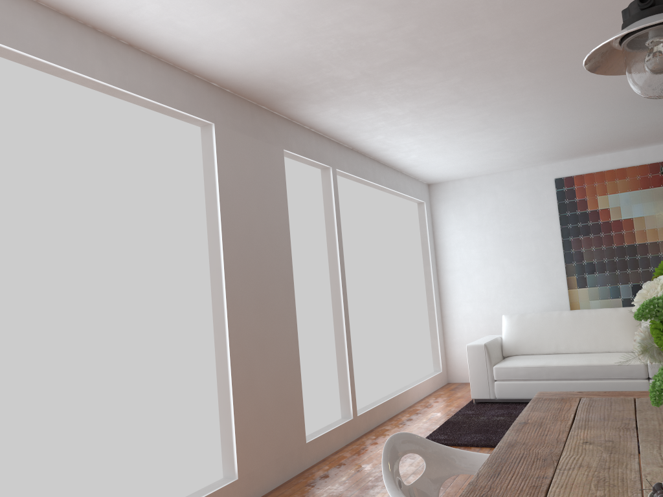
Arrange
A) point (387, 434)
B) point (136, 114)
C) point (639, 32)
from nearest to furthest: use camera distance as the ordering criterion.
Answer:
1. point (639, 32)
2. point (387, 434)
3. point (136, 114)

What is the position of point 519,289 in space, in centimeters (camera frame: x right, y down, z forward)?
(222, 49, 679)

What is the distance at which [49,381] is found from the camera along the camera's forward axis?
6.93 meters

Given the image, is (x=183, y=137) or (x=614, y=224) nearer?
(x=614, y=224)

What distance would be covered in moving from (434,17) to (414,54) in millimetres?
436

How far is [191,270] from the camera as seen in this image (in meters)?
8.35

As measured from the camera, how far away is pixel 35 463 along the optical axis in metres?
6.45

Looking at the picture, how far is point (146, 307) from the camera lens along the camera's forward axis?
7942 mm

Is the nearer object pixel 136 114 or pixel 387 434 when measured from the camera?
pixel 387 434

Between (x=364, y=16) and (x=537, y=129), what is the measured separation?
2870mm

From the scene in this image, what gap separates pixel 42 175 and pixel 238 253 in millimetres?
4916

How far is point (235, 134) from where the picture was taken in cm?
365

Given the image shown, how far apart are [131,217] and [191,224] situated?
841 millimetres

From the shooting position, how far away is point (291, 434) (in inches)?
151

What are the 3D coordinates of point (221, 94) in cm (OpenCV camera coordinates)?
(-68, -96, 357)

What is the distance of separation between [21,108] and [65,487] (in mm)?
4485

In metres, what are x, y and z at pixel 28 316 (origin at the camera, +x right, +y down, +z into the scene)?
(-3.69, 0.83, 6.98)

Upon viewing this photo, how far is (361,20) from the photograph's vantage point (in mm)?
2853

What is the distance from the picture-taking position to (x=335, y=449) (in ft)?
14.3

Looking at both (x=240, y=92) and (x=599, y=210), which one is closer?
(x=240, y=92)

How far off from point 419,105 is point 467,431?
8.34ft

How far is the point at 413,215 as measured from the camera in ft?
29.0

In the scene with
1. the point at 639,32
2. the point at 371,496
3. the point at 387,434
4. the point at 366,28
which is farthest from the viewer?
the point at 387,434
